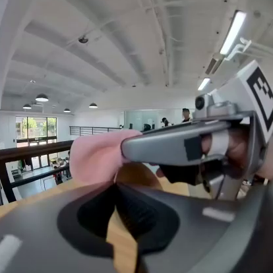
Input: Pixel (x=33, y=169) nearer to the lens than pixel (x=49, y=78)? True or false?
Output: False.
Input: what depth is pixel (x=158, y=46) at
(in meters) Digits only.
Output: 2.62
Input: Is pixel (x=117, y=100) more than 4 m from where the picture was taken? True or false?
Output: True.
